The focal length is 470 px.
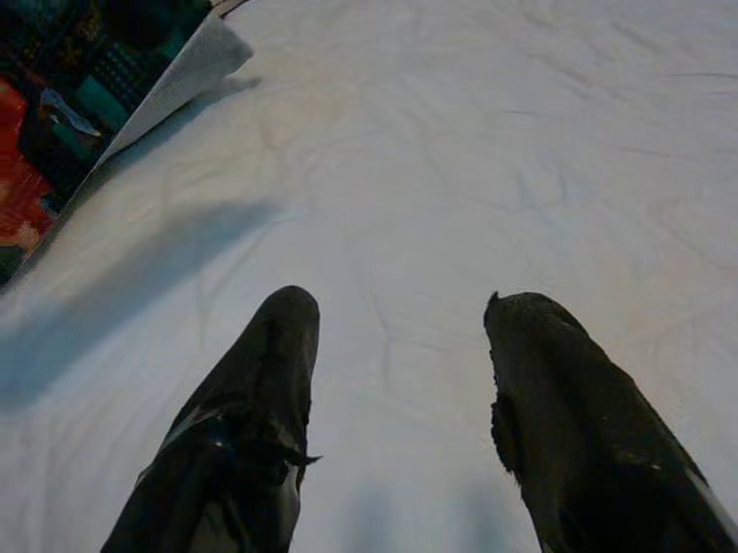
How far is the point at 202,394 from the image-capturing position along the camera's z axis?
68 millimetres

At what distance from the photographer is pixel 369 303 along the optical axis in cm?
29.9

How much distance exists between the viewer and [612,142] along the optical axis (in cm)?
39.9

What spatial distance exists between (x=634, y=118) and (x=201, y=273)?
0.397m

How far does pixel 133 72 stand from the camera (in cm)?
22.4

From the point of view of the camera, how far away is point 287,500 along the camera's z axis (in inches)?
2.79

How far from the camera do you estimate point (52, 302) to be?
312 millimetres

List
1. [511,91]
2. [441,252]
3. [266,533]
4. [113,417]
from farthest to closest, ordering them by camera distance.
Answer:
[511,91], [441,252], [113,417], [266,533]

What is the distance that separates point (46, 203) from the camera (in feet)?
0.750

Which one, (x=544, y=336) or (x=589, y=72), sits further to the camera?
(x=589, y=72)

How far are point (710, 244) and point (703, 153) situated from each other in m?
0.110

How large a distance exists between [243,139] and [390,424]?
0.300 meters

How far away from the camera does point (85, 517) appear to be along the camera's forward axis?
0.232 metres

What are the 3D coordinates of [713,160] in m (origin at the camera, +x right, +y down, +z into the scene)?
(0.281, -0.090, 0.374)

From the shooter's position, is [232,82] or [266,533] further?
[232,82]

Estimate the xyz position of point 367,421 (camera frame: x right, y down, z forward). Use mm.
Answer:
(1, 79, 250)

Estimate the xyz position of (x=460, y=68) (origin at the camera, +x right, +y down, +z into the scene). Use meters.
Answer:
(0.103, -0.220, 0.502)

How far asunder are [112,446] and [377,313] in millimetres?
163

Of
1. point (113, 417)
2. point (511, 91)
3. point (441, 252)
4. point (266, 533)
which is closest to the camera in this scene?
point (266, 533)

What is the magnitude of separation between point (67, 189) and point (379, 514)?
0.718 feet

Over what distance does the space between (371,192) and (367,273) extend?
3.31 inches

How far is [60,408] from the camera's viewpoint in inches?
10.44

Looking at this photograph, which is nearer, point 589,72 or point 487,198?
point 487,198
